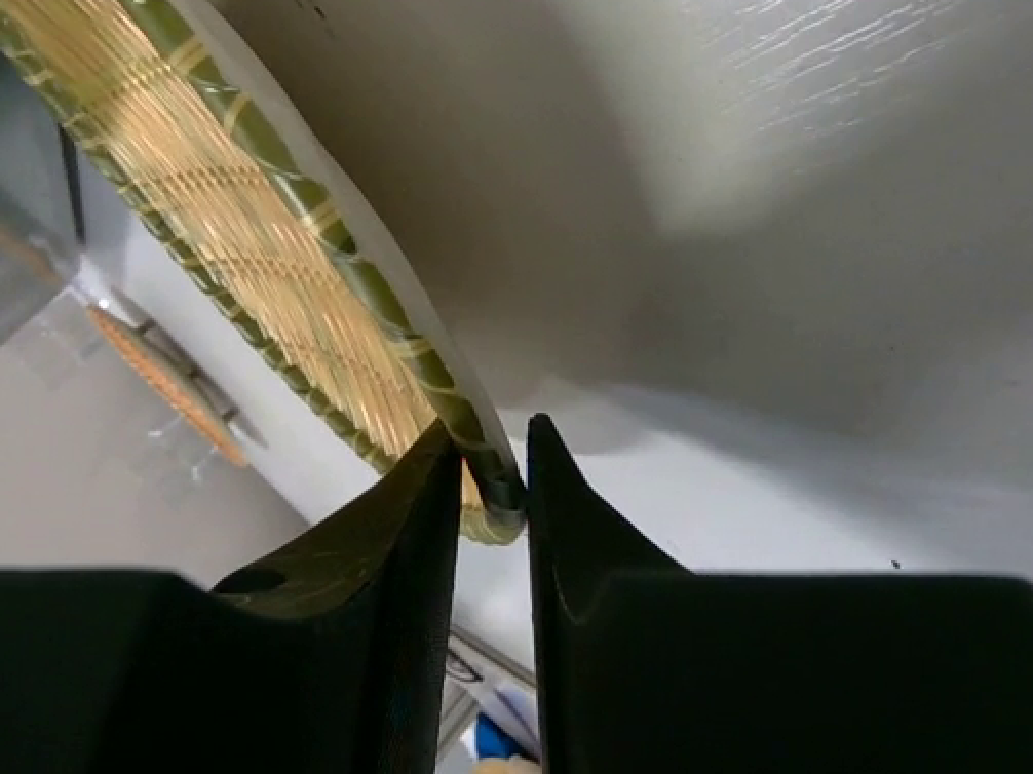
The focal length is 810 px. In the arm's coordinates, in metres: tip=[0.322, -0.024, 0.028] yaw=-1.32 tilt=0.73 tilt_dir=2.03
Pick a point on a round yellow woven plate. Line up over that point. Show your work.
Round yellow woven plate: at (150, 83)
Spot straight below the gripper: (559, 364)
Offset right in the image ≈ -0.087 m
Offset up in the image ≈ 0.032 m
Image right, in the arm's axes = (cos(yaw), sin(yaw)) = (cos(-1.32), sin(-1.32)) = (0.248, -0.969)
Image up, in the arm's axes = (-sin(yaw), cos(yaw)) = (0.969, 0.248)
Move = offset right × image right + offset up × image up = -0.087 × (0.248, -0.969) + 0.032 × (0.969, 0.248) = (0.009, 0.092) m
Target = tip + move = (0.322, -0.024) + (0.009, 0.092) = (0.331, 0.068) m
Length of the move = √(0.009² + 0.092²) = 0.092 m
Lined up to begin with (within 0.02 m)? 0.092 ≥ 0.02, so no
